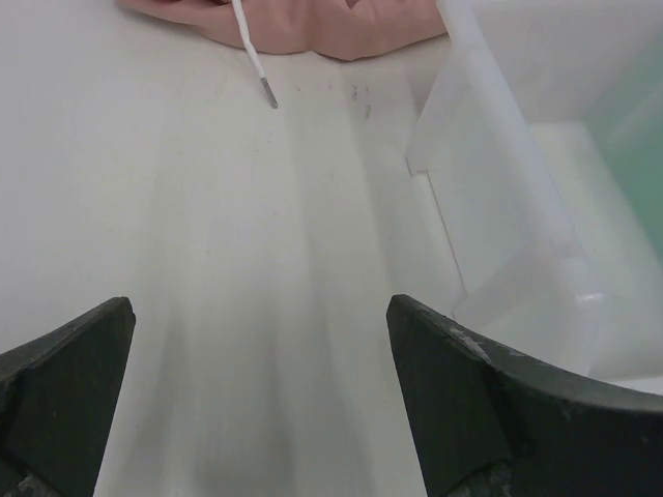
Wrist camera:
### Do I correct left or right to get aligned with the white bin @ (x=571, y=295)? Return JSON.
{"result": "right"}

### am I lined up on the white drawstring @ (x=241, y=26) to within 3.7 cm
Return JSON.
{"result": true}

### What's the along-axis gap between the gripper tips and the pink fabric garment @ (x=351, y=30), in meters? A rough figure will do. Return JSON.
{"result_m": 0.17}

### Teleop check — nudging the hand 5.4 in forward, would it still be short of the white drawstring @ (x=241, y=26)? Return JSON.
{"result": true}

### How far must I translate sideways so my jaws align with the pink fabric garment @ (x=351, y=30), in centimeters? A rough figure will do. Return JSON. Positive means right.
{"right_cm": 5}

